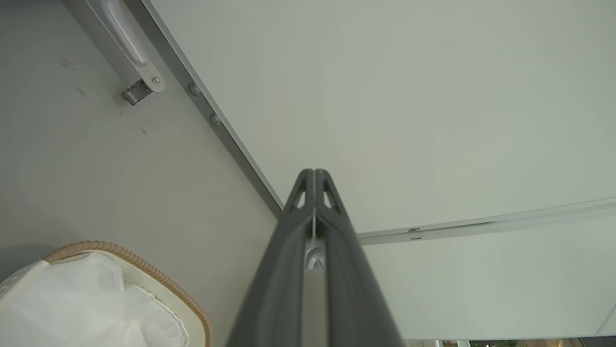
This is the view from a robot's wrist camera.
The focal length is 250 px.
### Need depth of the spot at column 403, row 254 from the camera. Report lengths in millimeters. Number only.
895

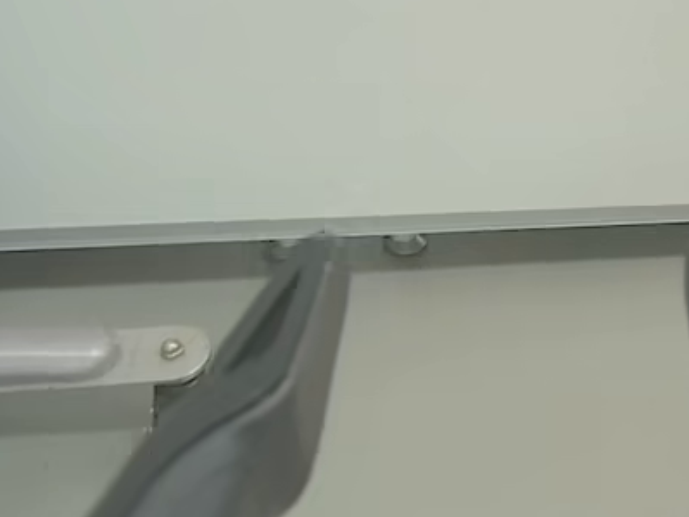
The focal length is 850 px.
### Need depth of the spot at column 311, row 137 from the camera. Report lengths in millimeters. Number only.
615

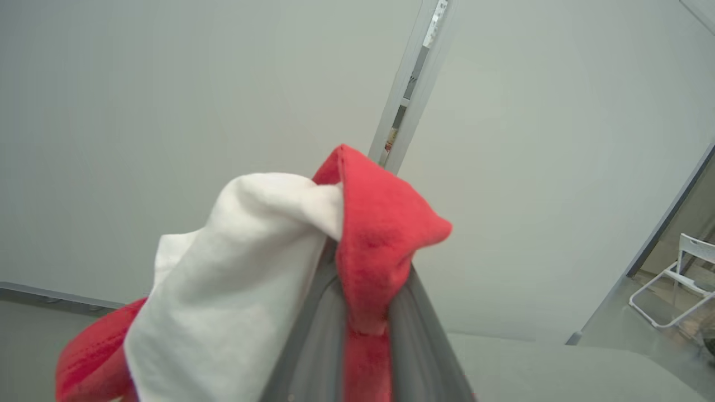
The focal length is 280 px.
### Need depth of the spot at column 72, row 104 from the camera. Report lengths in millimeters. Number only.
495

